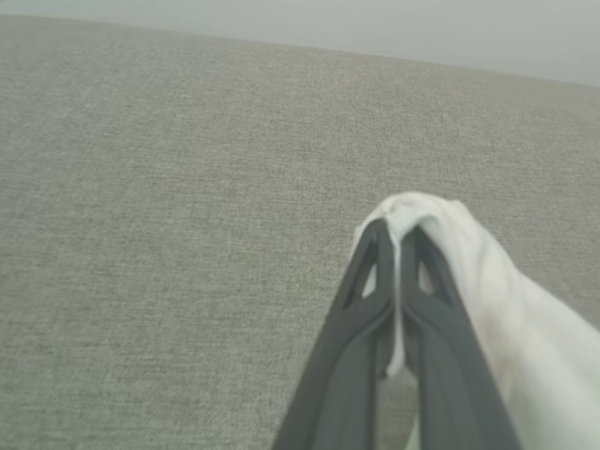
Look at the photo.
Depth of the point at (x=548, y=19) from the viewer?
=> 512 mm
i need the depth for the point at (x=372, y=111)
=> 298 mm
The point at (x=370, y=147) — depth?
=> 263 mm
What's the distance from my viewpoint to the point at (x=199, y=85)?
=> 315 mm
Is the camera more than 400 mm away from the point at (x=71, y=168)? Answer yes or no.
=> no
